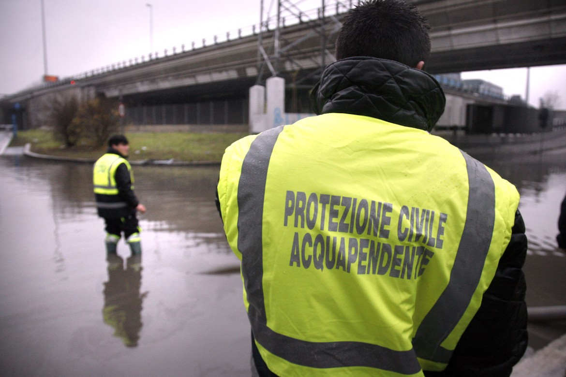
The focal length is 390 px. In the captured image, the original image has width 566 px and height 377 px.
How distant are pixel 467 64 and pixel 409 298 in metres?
21.5

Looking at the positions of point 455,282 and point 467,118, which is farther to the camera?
point 467,118

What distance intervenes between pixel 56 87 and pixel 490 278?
6073 centimetres

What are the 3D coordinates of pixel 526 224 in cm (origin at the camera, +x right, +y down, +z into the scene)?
(497, 73, 787)

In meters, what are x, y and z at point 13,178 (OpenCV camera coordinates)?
(-10.77, -0.40, 15.44)

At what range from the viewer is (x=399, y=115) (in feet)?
4.19

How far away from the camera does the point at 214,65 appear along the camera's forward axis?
3153 cm

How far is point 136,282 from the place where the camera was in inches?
197

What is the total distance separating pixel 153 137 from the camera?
106 ft

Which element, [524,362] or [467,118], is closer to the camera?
[524,362]

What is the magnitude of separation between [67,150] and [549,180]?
29.5m

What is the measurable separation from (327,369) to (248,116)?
119 ft

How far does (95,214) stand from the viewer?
9023 mm

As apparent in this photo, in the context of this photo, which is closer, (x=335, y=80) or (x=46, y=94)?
(x=335, y=80)

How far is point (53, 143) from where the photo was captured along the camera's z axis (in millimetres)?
32688

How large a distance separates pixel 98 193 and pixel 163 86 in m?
36.5

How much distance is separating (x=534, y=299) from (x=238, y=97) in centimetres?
3782

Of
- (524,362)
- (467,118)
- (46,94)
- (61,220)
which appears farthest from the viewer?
(46,94)

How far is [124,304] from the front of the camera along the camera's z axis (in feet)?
14.4

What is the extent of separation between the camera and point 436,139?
1.25 metres

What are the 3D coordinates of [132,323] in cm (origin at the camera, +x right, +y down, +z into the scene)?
(-156, 140, 400)

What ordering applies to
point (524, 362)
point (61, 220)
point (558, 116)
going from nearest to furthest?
1. point (524, 362)
2. point (61, 220)
3. point (558, 116)

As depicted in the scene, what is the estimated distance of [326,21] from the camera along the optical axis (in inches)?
810
